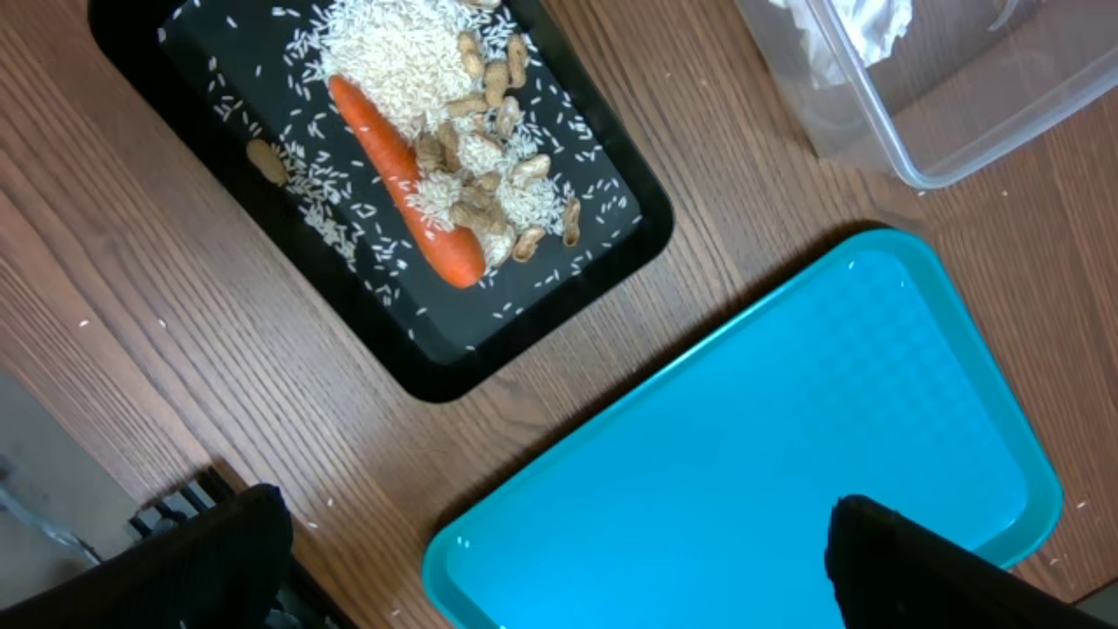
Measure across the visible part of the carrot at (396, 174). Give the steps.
Actual size ≈ 13.4 cm
Edge pixels: (329, 85), (476, 281)
Size in the image = sqrt((476 - 329)^2 + (281 - 85)^2) = 245 px
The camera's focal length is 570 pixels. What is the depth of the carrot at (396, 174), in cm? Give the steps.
Distance = focal length * actual size / size in the image = 570 * 13.4 / 245 = 31.2 cm
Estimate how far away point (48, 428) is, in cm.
119.5
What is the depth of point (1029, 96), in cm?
27.3
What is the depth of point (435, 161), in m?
0.317
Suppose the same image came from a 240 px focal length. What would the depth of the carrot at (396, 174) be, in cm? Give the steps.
Distance = focal length * actual size / size in the image = 240 * 13.4 / 245 = 13.1 cm
